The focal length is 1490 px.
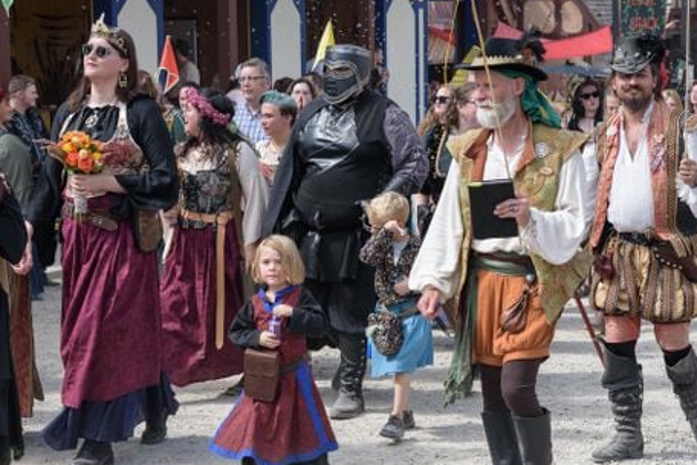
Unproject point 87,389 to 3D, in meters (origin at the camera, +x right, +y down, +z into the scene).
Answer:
(-1.15, 0.69, 6.59)

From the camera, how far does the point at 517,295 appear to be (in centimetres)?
556

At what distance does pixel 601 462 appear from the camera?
22.1 ft

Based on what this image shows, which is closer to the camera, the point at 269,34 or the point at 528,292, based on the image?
the point at 528,292

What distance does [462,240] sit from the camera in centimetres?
569

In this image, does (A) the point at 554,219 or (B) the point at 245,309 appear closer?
(A) the point at 554,219

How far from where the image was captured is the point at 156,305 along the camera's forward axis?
684 cm

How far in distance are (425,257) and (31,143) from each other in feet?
15.0

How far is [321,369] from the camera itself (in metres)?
9.05

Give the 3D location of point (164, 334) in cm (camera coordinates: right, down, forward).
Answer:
(-99, 55, 803)

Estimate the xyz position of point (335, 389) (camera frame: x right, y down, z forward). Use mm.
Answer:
(-73, 877, 8367)

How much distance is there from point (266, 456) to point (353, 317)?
5.27 ft

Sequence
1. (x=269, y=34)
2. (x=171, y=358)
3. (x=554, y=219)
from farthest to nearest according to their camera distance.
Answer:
(x=269, y=34) > (x=171, y=358) > (x=554, y=219)

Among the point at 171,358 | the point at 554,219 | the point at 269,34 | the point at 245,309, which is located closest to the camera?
the point at 554,219

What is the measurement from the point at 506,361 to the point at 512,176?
0.70 meters

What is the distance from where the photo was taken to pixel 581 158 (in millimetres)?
5700

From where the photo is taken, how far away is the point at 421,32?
82.3 feet

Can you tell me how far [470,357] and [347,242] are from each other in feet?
6.96

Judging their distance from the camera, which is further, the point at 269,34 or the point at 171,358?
the point at 269,34

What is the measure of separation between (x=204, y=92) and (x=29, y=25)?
12.1 metres

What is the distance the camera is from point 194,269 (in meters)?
8.08

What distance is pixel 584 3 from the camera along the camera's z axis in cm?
3565

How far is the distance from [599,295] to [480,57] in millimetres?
1491
